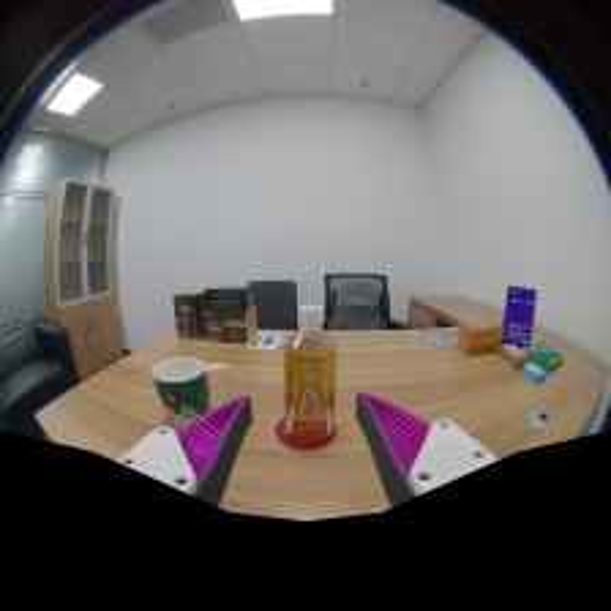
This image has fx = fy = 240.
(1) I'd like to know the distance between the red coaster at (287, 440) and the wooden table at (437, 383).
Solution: Approximately 329mm.
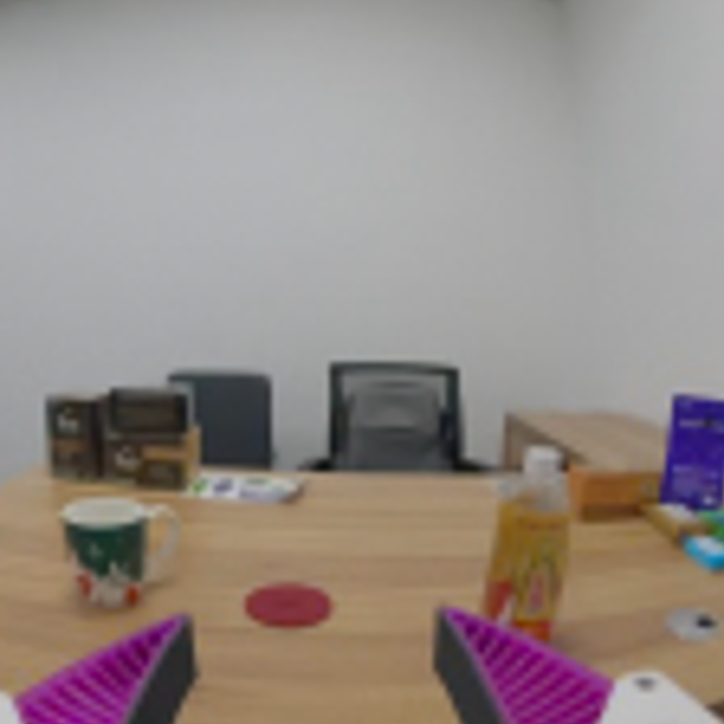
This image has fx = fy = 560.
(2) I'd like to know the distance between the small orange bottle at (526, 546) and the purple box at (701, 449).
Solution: Approximately 559mm.
